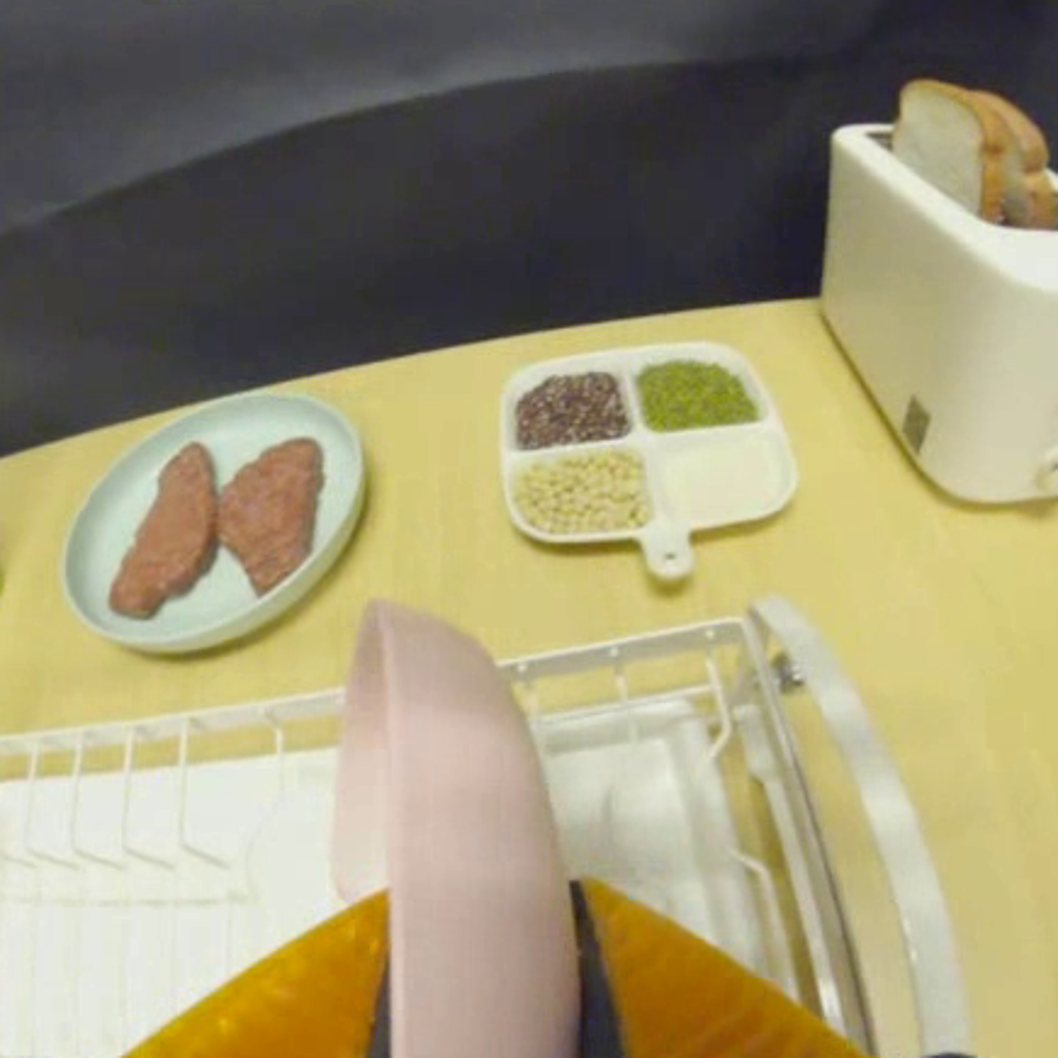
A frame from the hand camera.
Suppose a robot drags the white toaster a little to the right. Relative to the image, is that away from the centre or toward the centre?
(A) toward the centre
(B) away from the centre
B
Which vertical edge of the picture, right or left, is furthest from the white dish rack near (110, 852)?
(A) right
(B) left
A
